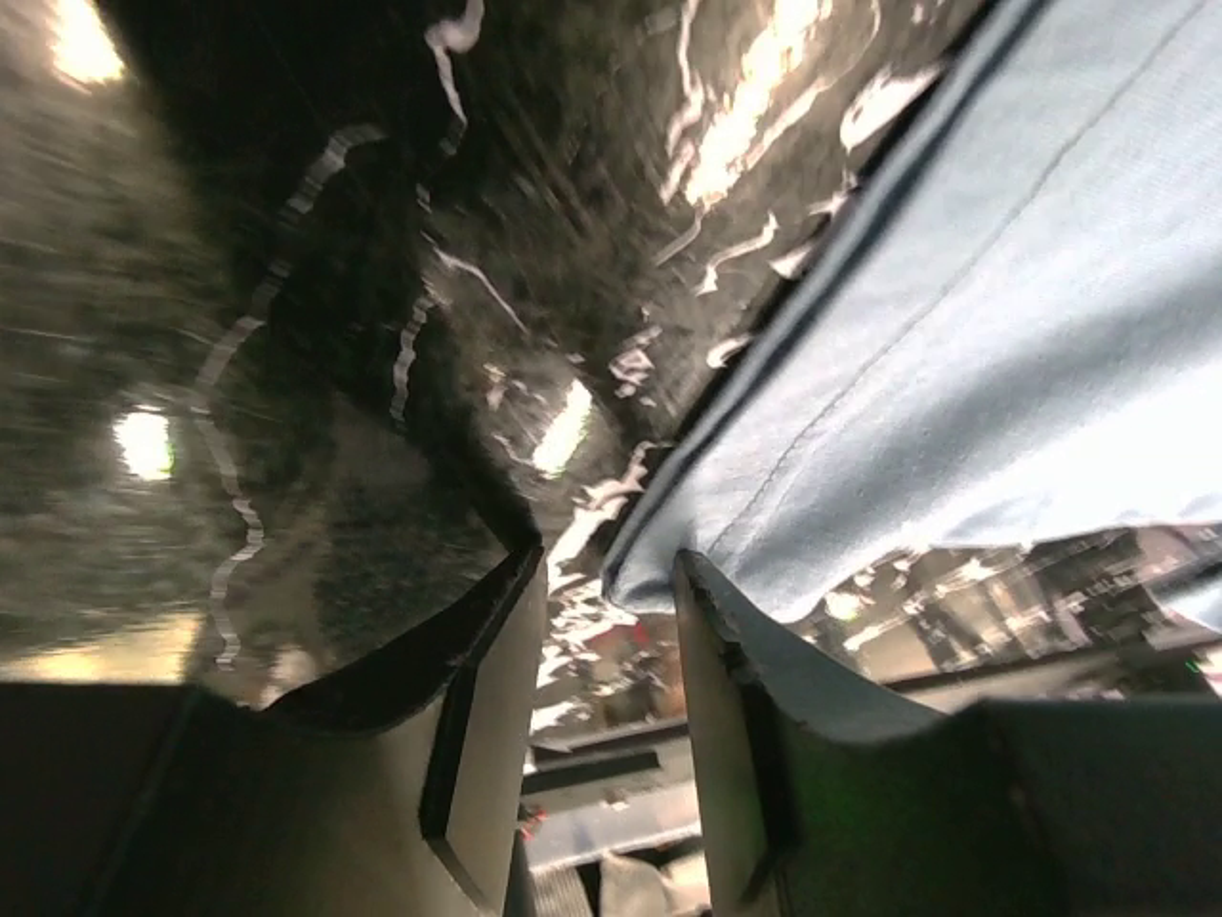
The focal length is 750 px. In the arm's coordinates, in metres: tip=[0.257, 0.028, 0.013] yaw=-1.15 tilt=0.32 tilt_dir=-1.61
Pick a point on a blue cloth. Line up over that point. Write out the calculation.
Blue cloth: at (917, 323)
Going straight down, the gripper lands at: (600, 548)
Offset right in the image ≈ 0.047 m
Offset up in the image ≈ 0.056 m
Image right, in the arm's axes = (cos(yaw), sin(yaw)) = (cos(-1.15), sin(-1.15)) = (0.408, -0.913)
Image up, in the arm's axes = (-sin(yaw), cos(yaw)) = (0.913, 0.408)
Move = offset right × image right + offset up × image up = 0.047 × (0.408, -0.913) + 0.056 × (0.913, 0.408) = (0.070, -0.020) m
Goal = tip + move = (0.257, 0.028) + (0.070, -0.020) = (0.327, 0.008) m
Length of the move = √(0.070² + (-0.020)²) = 0.073 m
Lined up already (within 0.02 m)? 0.073 ≥ 0.02, so no
